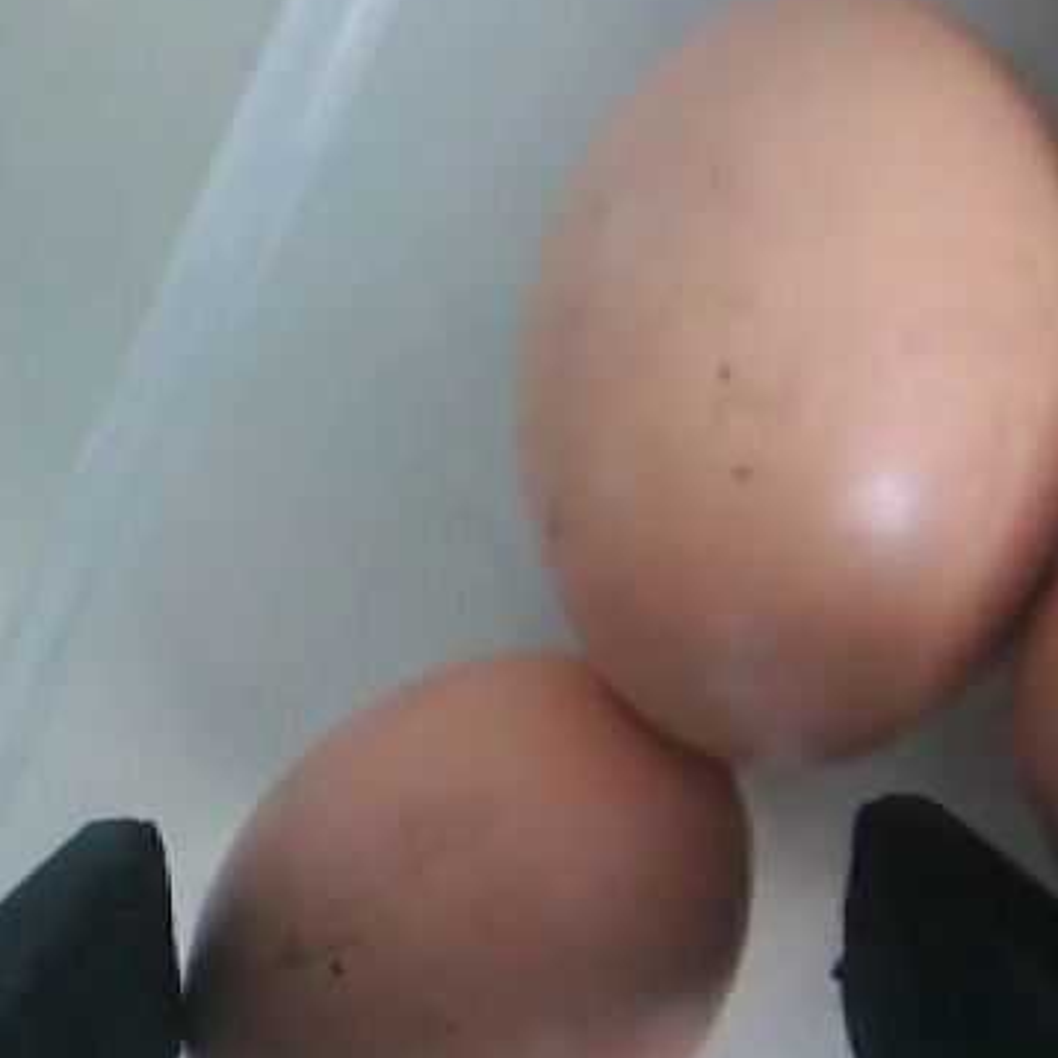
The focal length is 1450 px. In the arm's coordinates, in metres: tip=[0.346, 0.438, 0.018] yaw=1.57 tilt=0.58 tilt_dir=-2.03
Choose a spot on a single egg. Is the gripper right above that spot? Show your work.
Single egg: at (462, 953)
Spot straight below the gripper: (508, 918)
Offset right in the picture ≈ 0.006 m, after correcting for the viewing angle (in raw pixels, the point is left of the landing spot)
Offset up in the picture ≈ 0.005 m, after correcting for the viewing angle (in raw pixels, the point is below the landing spot)
Picture right, in the arm's axes = (cos(yaw), sin(yaw)) = (cos(1.57), sin(1.57)) = (0.001, 1.000)
Picture up, in the arm's axes = (-sin(yaw), cos(yaw)) = (-1.000, 0.001)
Move = offset right × picture right + offset up × picture up = 0.006 × (0.001, 1.000) + 0.005 × (-1.000, 0.001) = (-0.005, 0.006) m
New position = tip + move = (0.346, 0.438) + (-0.005, 0.006) = (0.341, 0.444) m
Distance to move = √((-0.005)² + 0.006²) = 0.008 m
Lined up (within 0.02 m)? 0.008 < 0.02, so yes
